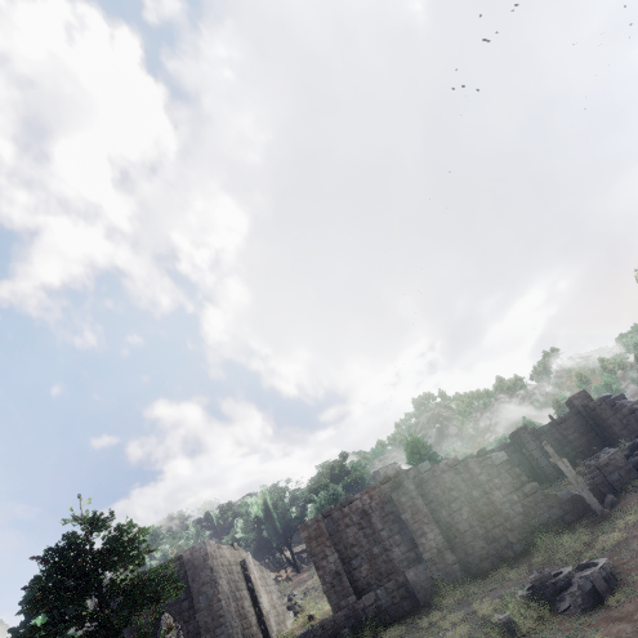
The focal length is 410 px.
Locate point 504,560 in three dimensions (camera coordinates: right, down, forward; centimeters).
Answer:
(863, 1128, 1782)

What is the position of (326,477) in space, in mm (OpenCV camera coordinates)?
(1315, 25060, 62191)

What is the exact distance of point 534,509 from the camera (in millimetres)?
18500

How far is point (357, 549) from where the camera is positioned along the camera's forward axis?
776 inches

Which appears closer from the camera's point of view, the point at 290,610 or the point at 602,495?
the point at 602,495

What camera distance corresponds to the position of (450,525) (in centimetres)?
1913

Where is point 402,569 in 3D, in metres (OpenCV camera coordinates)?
(4.07, 12.18, 18.75)

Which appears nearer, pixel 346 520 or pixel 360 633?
pixel 360 633

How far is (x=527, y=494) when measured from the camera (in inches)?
741

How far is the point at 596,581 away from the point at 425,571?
9399 millimetres

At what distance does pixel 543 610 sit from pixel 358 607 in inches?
400

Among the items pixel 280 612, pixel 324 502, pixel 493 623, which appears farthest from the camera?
pixel 324 502

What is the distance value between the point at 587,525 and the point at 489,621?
314 inches

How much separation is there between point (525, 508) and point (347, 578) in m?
9.23

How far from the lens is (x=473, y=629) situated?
1256 centimetres

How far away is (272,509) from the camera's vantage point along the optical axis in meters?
58.3

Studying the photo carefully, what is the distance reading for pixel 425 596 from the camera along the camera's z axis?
58.1ft

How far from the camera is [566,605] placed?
1072cm

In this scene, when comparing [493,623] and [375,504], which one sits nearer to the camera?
[493,623]

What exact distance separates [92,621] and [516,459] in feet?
86.7

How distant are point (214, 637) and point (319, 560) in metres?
5.87

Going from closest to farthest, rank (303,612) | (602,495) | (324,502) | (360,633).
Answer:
(360,633), (602,495), (303,612), (324,502)

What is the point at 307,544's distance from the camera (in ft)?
66.1
